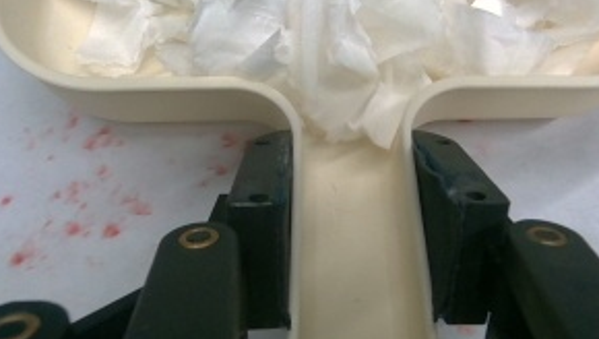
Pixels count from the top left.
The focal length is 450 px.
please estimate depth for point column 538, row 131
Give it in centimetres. It's roughly 12.6 cm from the lens.
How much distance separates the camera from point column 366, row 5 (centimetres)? Maybe 9.6 cm.
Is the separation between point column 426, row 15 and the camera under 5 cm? No
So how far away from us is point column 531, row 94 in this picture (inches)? Maybe 3.7 in.
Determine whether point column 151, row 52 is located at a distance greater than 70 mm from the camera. Yes
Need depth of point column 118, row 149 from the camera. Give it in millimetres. It's about 130 mm away.
